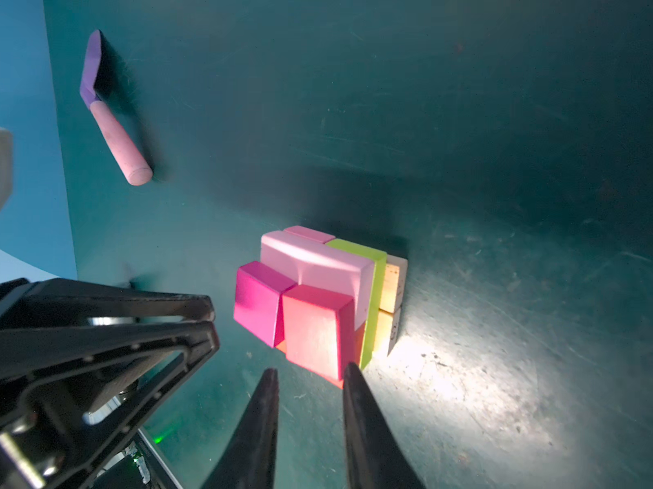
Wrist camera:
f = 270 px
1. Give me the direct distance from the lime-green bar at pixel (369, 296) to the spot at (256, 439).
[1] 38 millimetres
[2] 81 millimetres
[2] 81 millimetres
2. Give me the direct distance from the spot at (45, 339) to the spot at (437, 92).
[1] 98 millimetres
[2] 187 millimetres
[2] 187 millimetres
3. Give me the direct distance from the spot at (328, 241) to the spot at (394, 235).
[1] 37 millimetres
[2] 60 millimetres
[1] 37 millimetres
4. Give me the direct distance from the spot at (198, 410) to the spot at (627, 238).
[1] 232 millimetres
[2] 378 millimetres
[2] 378 millimetres
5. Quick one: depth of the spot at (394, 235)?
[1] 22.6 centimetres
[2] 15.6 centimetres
[2] 15.6 centimetres
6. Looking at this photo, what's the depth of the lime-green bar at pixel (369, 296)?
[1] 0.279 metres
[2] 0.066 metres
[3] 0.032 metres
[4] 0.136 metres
[4] 0.136 metres
